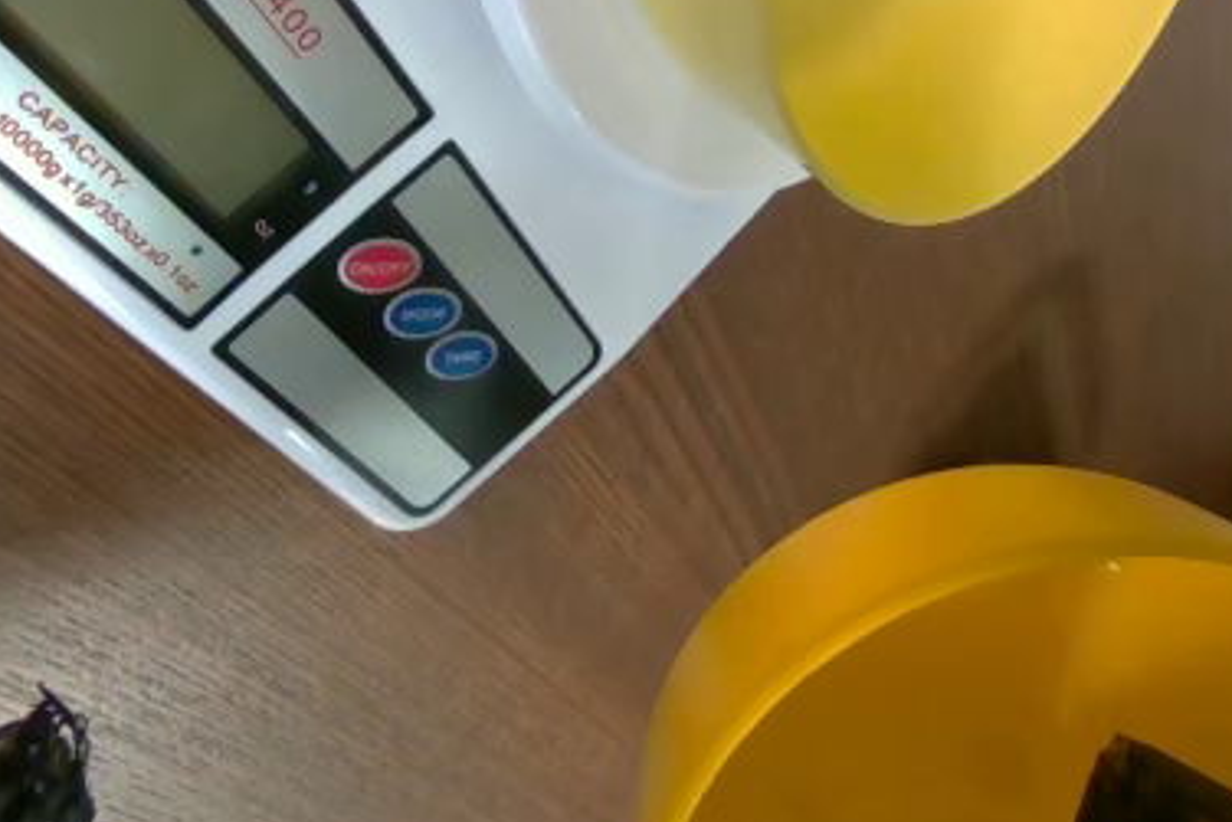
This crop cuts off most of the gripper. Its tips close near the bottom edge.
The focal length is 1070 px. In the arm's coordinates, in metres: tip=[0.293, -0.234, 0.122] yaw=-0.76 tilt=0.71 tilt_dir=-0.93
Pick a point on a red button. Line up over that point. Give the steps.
Red button: at (381, 266)
Where the gripper would land: (120, 316)
Error right in the image ≈ 0.045 m
Error up in the image ≈ -0.001 m
Image right, in the arm's axes = (cos(yaw), sin(yaw)) = (cos(-0.76), sin(-0.76)) = (0.725, -0.689)
Image up, in the arm's axes = (-sin(yaw), cos(yaw)) = (0.689, 0.725)
Move = error right × image right + error up × image up = 0.045 × (0.725, -0.689) + (-0.001) × (0.689, 0.725) = (0.032, -0.032) m
Target = tip + move = (0.293, -0.234) + (0.032, -0.032) = (0.325, -0.266) m
Distance to move = √(0.032² + (-0.032)²) = 0.045 m
Lined up already (within 0.02 m)? 0.045 ≥ 0.02, so no
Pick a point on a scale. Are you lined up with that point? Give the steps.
Scale: at (303, 96)
Where the gripper would land: (120, 316)
Error right in the image ≈ 0.033 m
Error up in the image ≈ 0.032 m
Image right, in the arm's axes = (cos(yaw), sin(yaw)) = (cos(-0.76), sin(-0.76)) = (0.725, -0.689)
Image up, in the arm's axes = (-sin(yaw), cos(yaw)) = (0.689, 0.725)
Move = error right × image right + error up × image up = 0.033 × (0.725, -0.689) + 0.032 × (0.689, 0.725) = (0.046, 0.000) m
Target = tip + move = (0.293, -0.234) + (0.046, 0.000) = (0.339, -0.234) m
Distance to move = √(0.046² + 0.000²) = 0.046 m
Lined up (within 0.02 m)? 0.046 ≥ 0.02, so no
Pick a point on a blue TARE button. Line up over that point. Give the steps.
Blue TARE button: at (460, 352)
Where the gripper would land: (120, 316)
Error right in the image ≈ 0.061 m
Error up in the image ≈ -0.025 m
Image right, in the arm's axes = (cos(yaw), sin(yaw)) = (cos(-0.76), sin(-0.76)) = (0.725, -0.689)
Image up, in the arm's axes = (-sin(yaw), cos(yaw)) = (0.689, 0.725)
Move = error right × image right + error up × image up = 0.061 × (0.725, -0.689) + (-0.025) × (0.689, 0.725) = (0.027, -0.060) m
Target = tip + move = (0.293, -0.234) + (0.027, -0.060) = (0.320, -0.294) m
Distance to move = √(0.027² + (-0.060)²) = 0.066 m
Lined up already (within 0.02 m)? 0.066 ≥ 0.02, so no
